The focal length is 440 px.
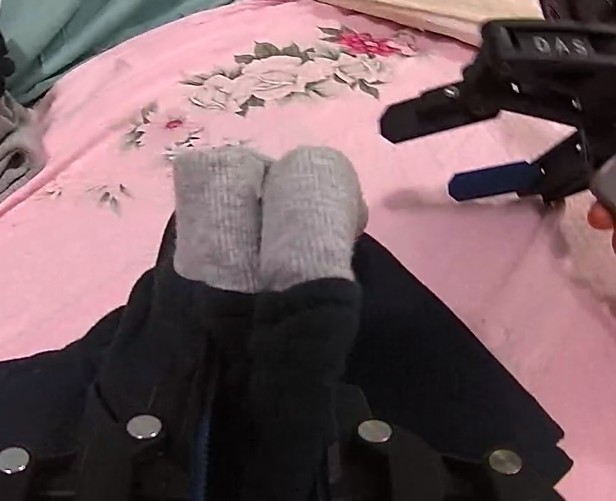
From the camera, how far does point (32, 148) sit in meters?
0.35

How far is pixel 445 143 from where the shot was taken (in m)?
0.34

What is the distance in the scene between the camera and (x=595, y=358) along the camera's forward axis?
0.19m

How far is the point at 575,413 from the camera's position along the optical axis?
0.17 meters

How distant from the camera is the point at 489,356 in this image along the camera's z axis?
0.634ft

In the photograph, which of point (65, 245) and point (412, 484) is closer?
point (412, 484)

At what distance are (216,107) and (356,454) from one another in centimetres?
40.3

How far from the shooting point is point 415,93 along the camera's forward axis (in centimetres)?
40.4

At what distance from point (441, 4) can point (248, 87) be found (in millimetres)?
268

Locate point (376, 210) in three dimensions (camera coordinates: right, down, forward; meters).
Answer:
(0.047, -0.027, 0.294)

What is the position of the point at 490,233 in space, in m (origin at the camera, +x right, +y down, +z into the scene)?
(0.116, -0.010, 0.260)

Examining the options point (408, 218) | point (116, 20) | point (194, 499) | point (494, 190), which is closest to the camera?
point (194, 499)

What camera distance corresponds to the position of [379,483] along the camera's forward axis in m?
0.07

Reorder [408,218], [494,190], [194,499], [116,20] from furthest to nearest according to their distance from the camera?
[116,20], [408,218], [494,190], [194,499]

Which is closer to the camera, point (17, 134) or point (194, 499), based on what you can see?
point (194, 499)

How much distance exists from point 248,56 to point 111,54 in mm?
197

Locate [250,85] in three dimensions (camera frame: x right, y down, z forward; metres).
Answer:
(-0.059, -0.177, 0.442)

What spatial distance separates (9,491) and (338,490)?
0.188 ft

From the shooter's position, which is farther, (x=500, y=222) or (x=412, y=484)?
(x=500, y=222)

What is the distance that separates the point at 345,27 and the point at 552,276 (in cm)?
45.2

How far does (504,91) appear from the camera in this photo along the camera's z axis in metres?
0.14

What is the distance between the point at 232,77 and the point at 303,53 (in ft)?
0.31

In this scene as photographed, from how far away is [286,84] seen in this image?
1.430 ft
